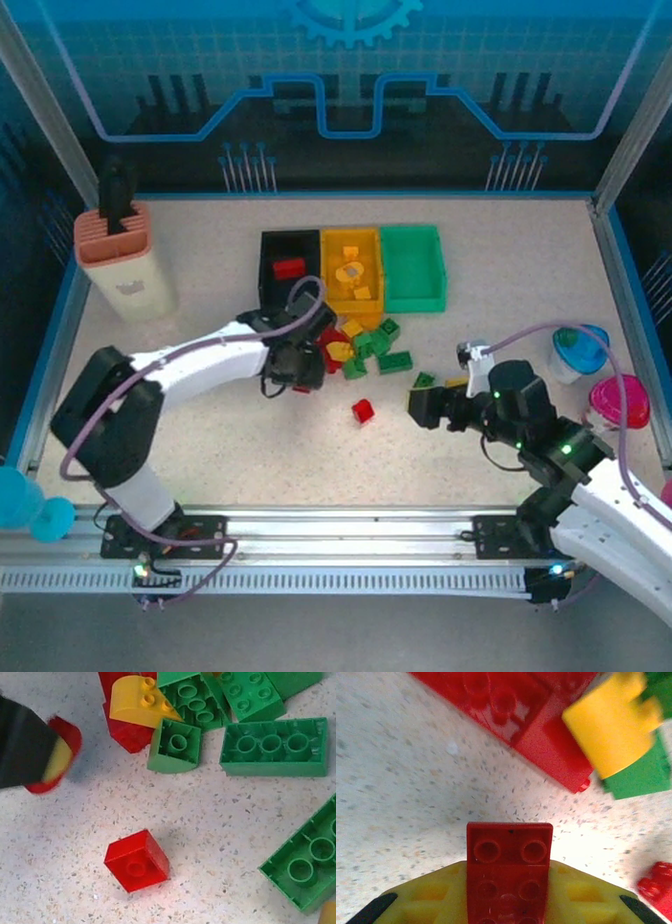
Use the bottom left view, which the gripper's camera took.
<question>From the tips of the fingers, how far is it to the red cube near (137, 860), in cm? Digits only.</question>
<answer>15.2</answer>
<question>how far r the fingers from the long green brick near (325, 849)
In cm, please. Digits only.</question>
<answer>14.9</answer>
